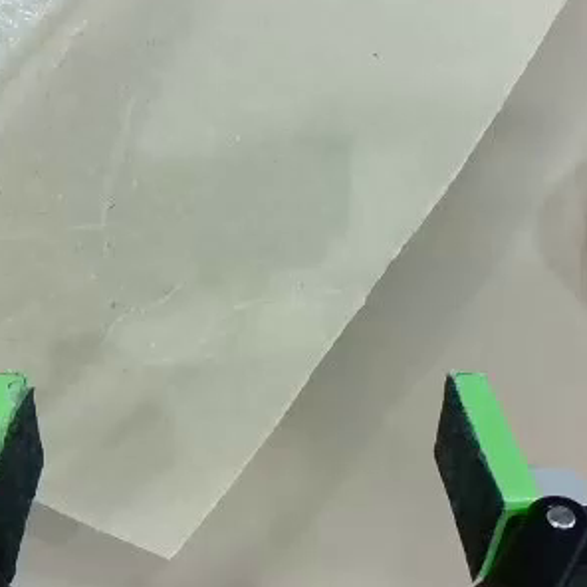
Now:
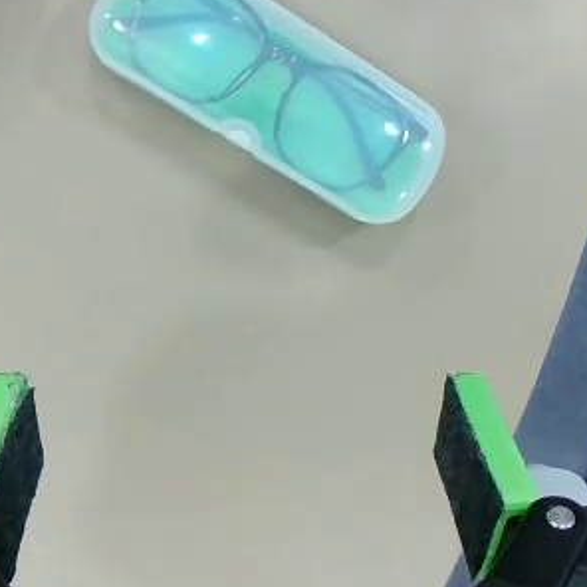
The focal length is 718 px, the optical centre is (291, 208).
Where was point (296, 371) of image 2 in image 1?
out of view
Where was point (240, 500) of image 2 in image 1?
out of view
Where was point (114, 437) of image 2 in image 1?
out of view
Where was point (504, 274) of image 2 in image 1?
out of view
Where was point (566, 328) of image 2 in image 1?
out of view
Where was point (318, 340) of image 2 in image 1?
out of view
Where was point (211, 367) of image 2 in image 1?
out of view
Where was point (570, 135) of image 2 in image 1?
out of view
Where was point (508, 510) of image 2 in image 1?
on the gripper
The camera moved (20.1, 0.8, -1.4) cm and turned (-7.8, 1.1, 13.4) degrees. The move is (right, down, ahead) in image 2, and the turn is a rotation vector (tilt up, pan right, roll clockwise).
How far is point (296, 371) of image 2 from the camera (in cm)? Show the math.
In image 1: out of view, so can't triangulate
Depth by eye ≈ 32.1 cm
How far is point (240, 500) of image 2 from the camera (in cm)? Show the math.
In image 1: out of view, so can't triangulate
Depth by eye ≈ 31.3 cm
